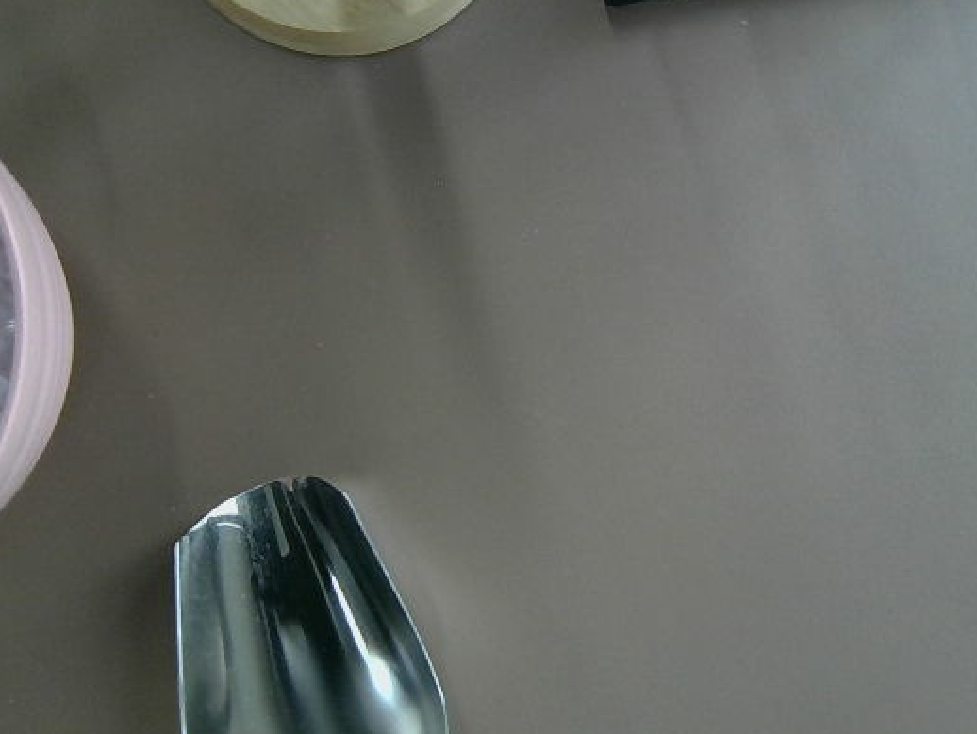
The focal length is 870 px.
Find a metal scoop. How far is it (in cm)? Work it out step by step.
Position in the image: (310, 693)
Opposite edges: (180, 656), (421, 646)
Apparent size = √((421 - 180)² + (656 - 646)²) = 241 px
Actual size ≈ 9.1 cm
Depth = focal length · actual size / apparent size = 870 · 9.1 / 241 = 32.9 cm
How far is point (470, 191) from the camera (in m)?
0.368
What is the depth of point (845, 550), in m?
0.368
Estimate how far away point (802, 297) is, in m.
0.372
